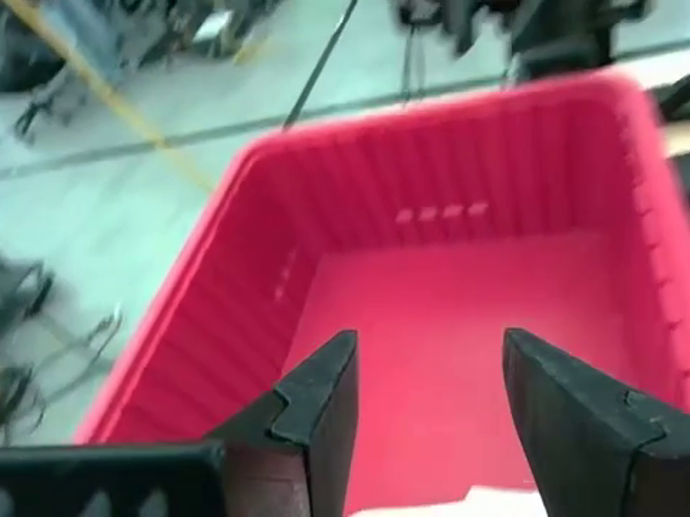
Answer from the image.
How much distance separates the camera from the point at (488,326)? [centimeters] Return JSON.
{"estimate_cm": 51.5}
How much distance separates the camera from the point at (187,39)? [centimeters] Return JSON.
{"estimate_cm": 439.2}
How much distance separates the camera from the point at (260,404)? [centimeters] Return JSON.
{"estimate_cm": 7.0}
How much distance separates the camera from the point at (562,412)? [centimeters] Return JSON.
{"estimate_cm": 7.3}
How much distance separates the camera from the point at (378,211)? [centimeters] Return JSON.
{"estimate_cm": 60.8}
